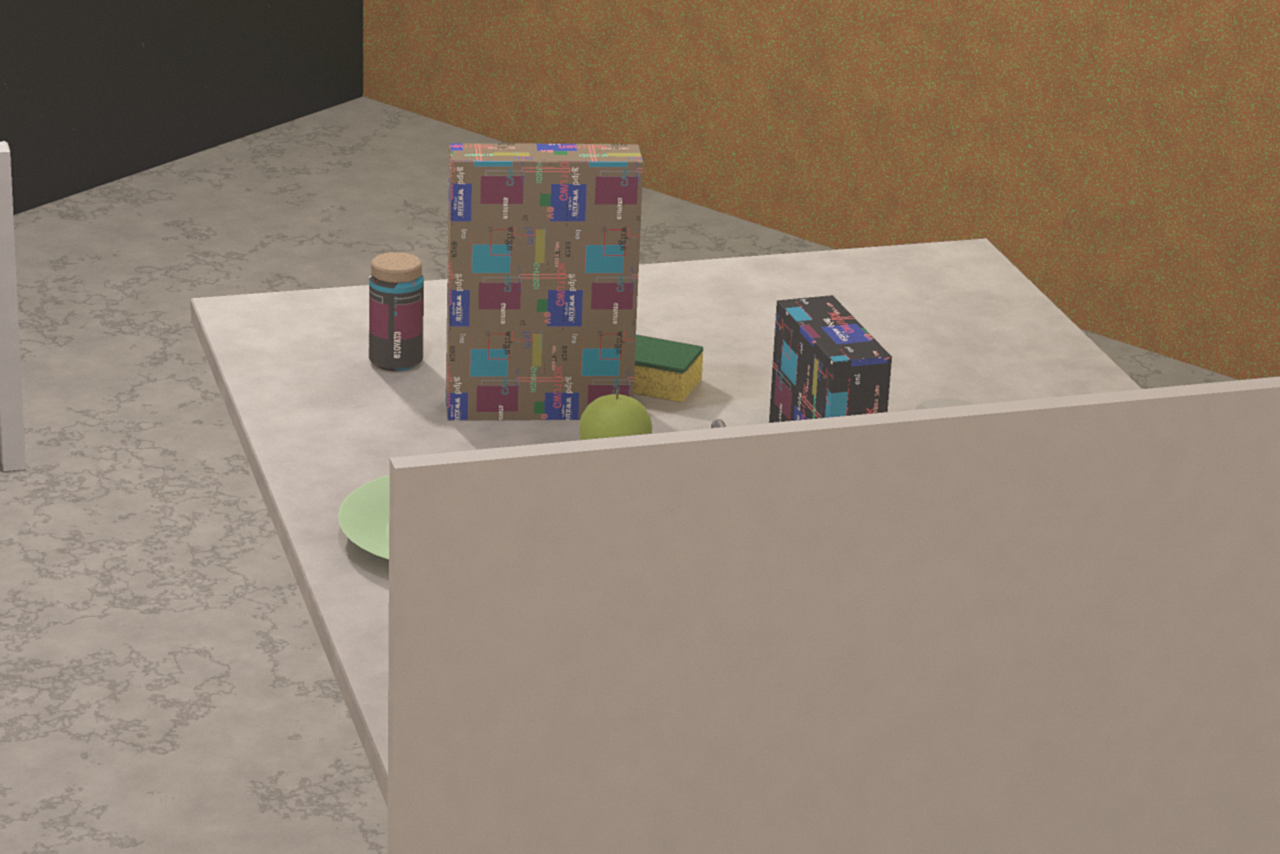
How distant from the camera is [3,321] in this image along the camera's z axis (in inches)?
186.84

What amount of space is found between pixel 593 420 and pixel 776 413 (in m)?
0.197

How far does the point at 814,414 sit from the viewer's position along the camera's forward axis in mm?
3033

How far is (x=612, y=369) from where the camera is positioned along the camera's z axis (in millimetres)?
3302

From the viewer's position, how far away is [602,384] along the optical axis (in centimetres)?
330.9

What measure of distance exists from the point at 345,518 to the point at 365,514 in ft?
0.100

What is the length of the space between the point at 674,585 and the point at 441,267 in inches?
125.05

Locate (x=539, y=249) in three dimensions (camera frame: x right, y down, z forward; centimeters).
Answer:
(-10.6, -18.7, 323.4)

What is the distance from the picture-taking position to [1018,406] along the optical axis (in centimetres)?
260.4

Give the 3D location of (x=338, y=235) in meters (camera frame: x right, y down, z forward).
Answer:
(-0.571, -0.363, 5.816)

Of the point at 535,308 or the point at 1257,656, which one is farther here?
the point at 535,308

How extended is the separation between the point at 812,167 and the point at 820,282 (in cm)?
214.7

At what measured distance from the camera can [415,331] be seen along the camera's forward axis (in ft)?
11.169

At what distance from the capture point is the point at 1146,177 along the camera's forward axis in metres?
5.363

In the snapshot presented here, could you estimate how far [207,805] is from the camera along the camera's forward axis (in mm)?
4006

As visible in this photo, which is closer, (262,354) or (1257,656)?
(1257,656)

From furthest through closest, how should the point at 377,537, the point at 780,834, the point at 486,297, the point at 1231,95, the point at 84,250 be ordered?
1. the point at 84,250
2. the point at 1231,95
3. the point at 486,297
4. the point at 377,537
5. the point at 780,834
